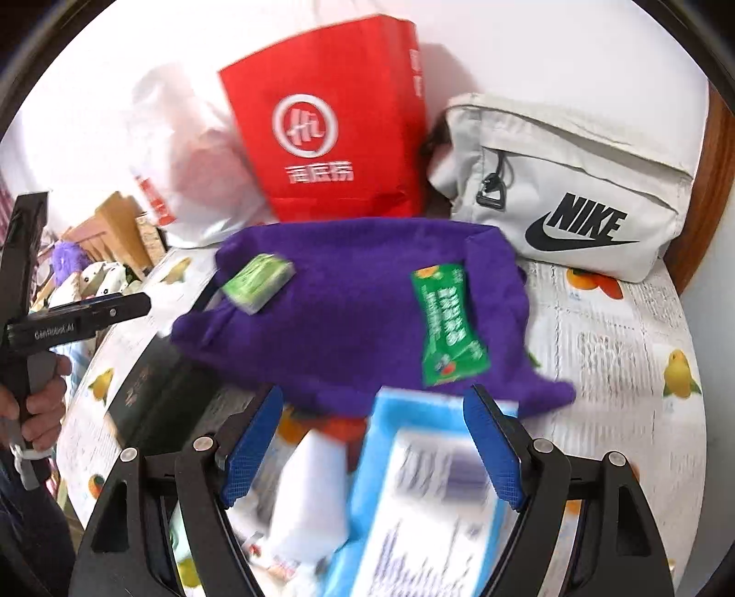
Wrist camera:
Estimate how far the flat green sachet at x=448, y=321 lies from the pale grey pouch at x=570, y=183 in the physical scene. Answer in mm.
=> 192 millimetres.
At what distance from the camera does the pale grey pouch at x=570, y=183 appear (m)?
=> 0.211 metres.
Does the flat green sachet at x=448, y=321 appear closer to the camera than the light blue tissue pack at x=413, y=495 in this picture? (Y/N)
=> N.
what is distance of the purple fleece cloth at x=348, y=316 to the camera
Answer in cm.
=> 28.1 centimetres.
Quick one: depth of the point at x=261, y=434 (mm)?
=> 81 millimetres.
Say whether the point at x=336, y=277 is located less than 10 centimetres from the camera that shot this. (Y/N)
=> N.
